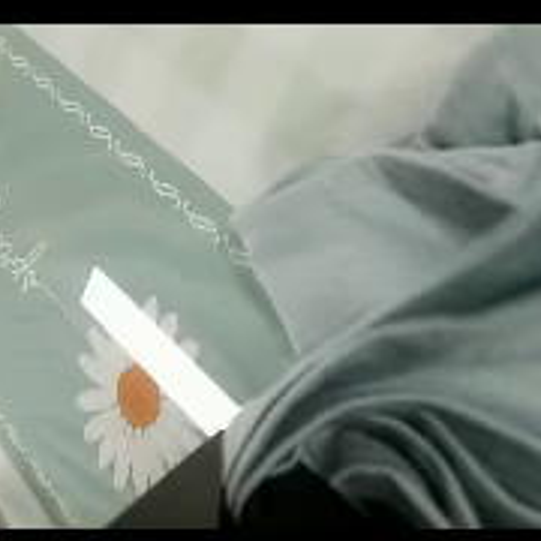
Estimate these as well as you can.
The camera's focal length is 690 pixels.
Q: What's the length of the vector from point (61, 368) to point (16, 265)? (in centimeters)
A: 8.8
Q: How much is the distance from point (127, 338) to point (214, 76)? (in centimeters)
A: 16.6
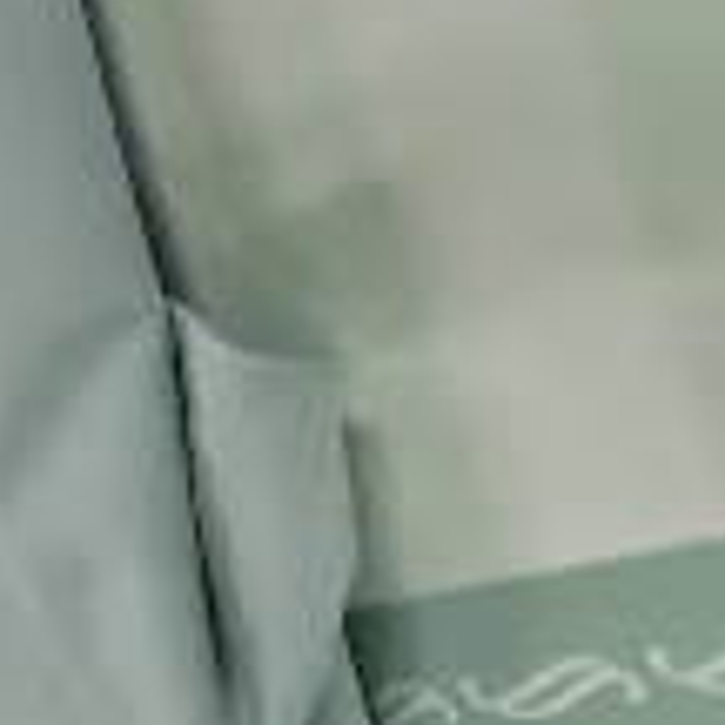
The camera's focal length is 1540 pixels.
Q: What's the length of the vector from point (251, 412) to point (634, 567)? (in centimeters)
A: 7.5
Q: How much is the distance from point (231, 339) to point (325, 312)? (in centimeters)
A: 2.2
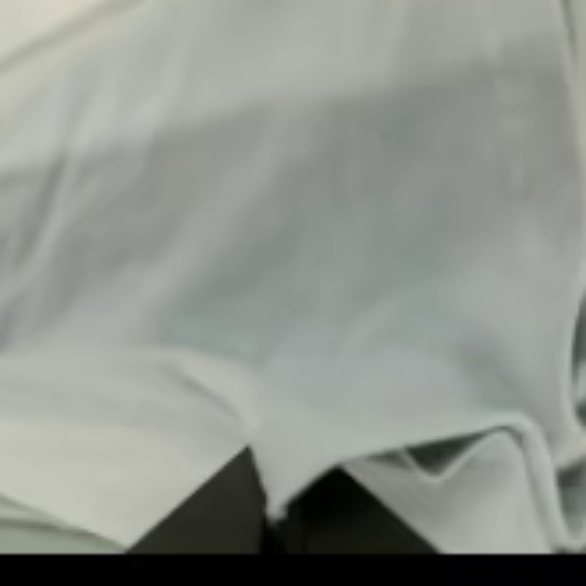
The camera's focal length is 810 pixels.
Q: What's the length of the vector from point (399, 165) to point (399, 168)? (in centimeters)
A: 0.1
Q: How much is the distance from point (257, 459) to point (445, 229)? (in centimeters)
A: 9.3
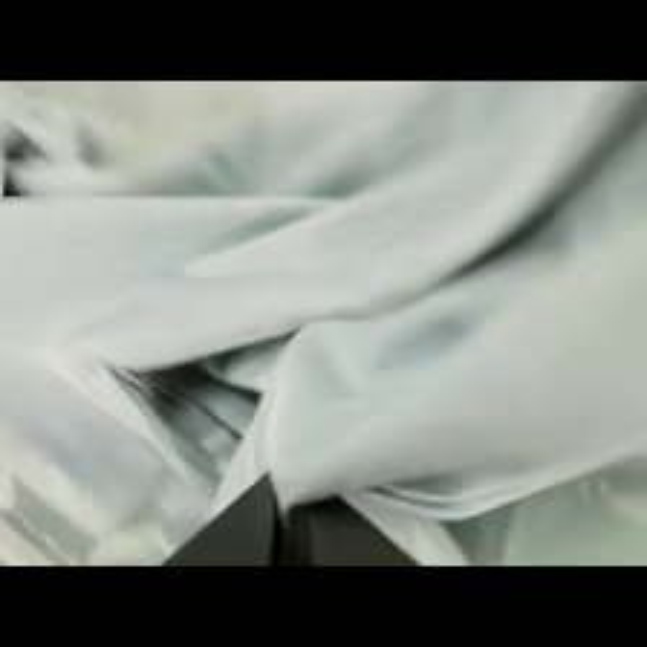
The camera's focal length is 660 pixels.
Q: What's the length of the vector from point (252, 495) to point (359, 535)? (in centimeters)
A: 3.7
